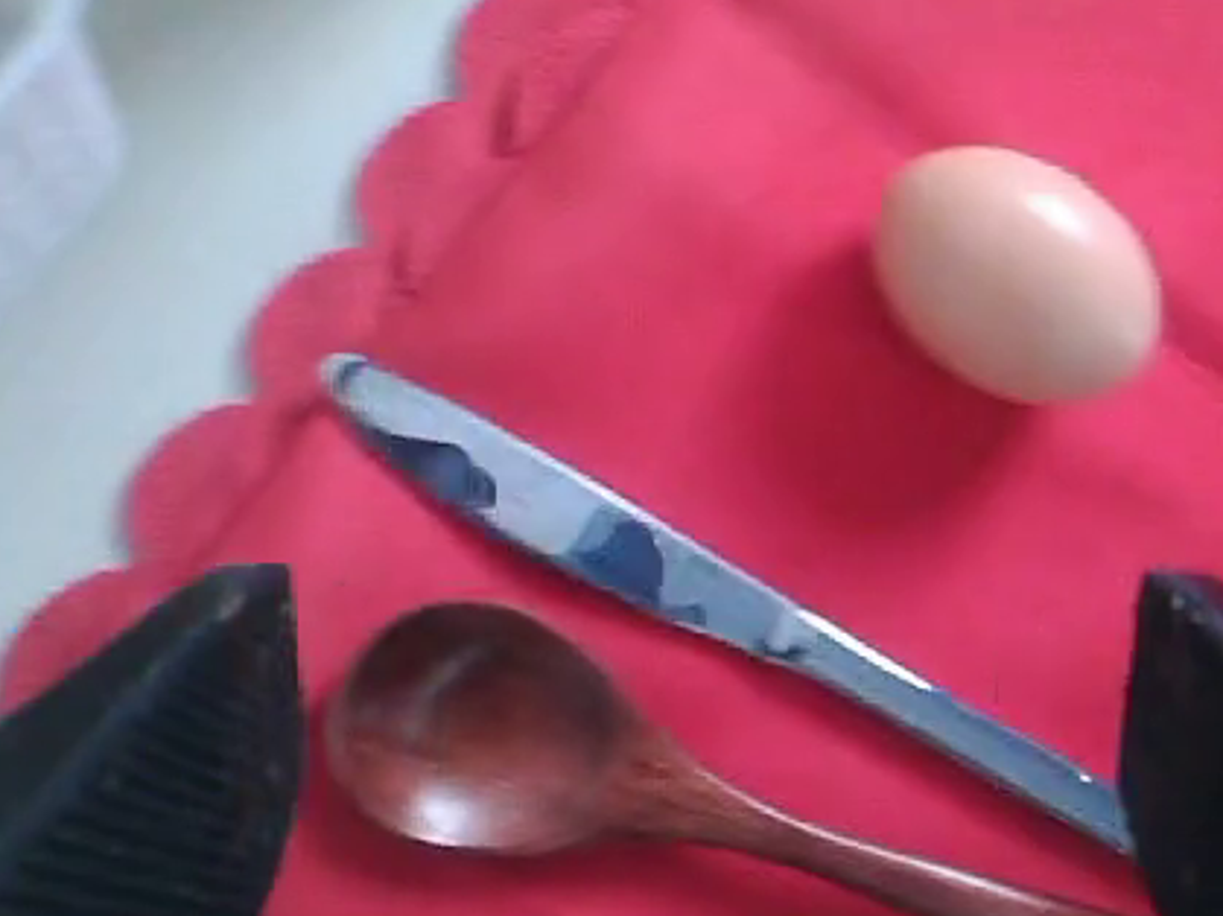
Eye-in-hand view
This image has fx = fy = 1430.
1. Which side of the image has the egg located at (x=1014, y=272) in it, right or left? Format: JSON
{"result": "right"}
2. Suppose the image is mirrored so that its left and right trade places. Is the egg located at (x=1014, y=272) then on the left or right side? Format: JSON
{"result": "left"}
